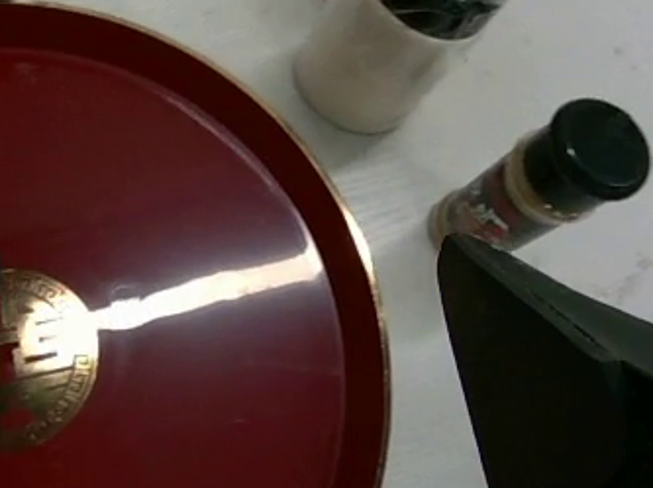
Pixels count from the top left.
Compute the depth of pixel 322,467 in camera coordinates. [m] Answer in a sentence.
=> Pixel 322,467 lies at roughly 0.321 m from the camera.
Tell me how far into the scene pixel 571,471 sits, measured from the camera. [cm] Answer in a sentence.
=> Measured from the camera, pixel 571,471 is 9.8 cm away.
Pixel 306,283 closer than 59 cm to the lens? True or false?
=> true
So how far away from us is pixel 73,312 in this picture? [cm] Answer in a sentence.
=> The depth of pixel 73,312 is 30.4 cm.
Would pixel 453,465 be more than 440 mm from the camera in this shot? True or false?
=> false
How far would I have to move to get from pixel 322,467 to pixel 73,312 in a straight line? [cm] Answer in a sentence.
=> Measured in 3D, the distance from pixel 322,467 to pixel 73,312 is 11.9 cm.
